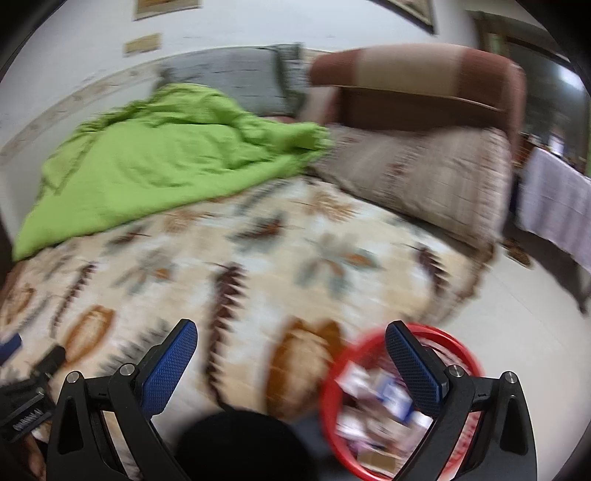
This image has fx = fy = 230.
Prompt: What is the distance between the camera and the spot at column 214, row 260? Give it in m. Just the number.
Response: 0.389

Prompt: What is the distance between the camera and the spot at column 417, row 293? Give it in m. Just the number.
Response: 0.320

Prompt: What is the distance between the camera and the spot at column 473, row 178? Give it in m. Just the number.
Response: 0.345

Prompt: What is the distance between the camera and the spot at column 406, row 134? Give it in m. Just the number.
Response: 0.598

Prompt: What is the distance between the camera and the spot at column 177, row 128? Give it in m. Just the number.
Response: 0.642

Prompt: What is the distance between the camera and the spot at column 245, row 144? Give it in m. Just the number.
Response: 0.685

